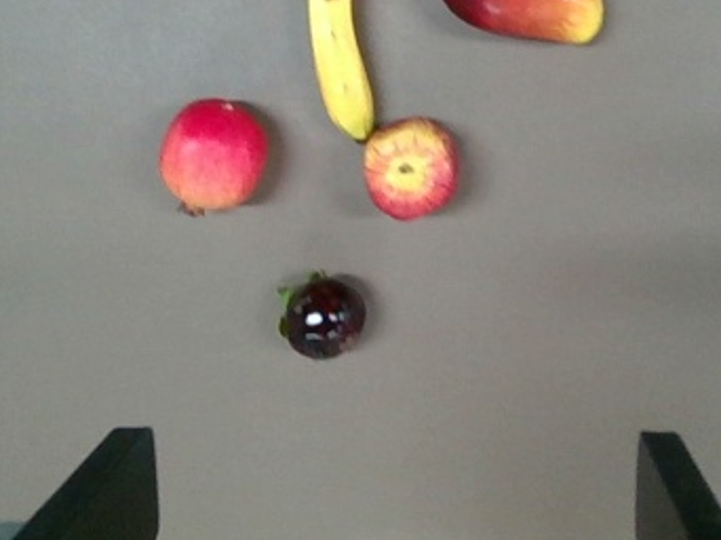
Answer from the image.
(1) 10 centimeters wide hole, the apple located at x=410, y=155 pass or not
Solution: Yes
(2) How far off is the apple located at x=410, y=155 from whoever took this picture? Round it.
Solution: 0.56 meters
